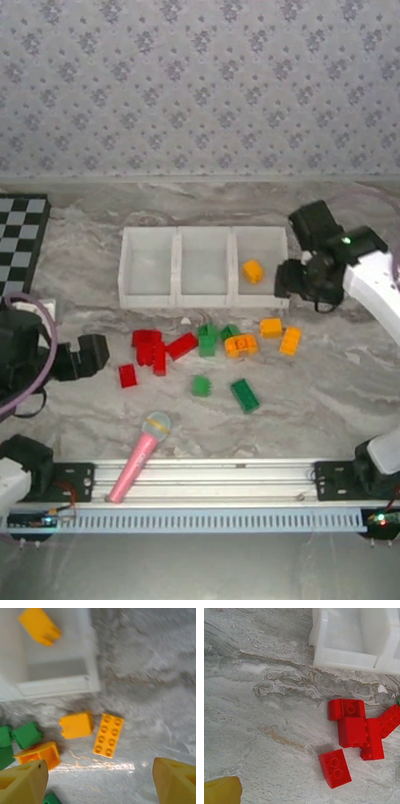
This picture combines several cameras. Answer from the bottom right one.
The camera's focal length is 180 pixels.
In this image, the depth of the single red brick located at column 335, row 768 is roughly 25.3 cm.
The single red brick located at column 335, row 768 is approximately 3.6 cm in width.
